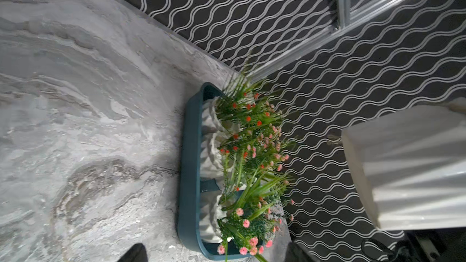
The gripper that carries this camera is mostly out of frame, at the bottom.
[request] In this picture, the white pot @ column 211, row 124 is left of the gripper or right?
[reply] Left!
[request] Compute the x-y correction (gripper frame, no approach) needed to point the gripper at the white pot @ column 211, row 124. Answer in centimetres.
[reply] Shift 1.3 cm to the left and 4.7 cm down.
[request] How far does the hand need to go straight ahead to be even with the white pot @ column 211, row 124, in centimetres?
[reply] Something like 32.7 cm.
